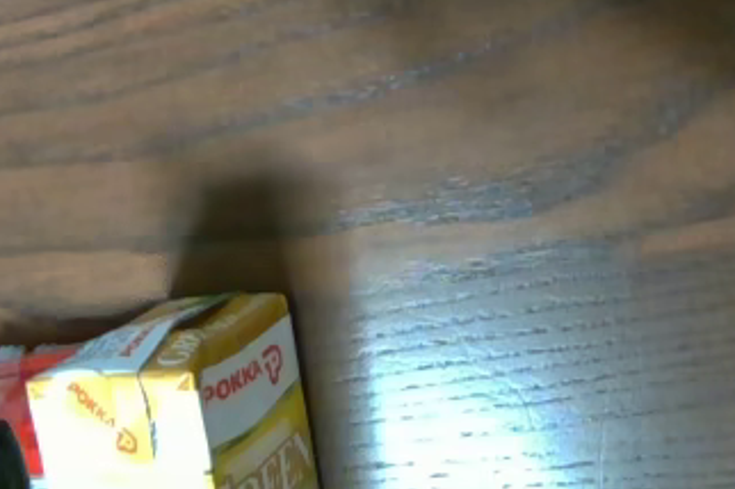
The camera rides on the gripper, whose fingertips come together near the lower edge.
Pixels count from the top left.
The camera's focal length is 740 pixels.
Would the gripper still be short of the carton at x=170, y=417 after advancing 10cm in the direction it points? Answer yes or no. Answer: No
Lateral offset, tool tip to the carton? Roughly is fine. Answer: 4cm to the left
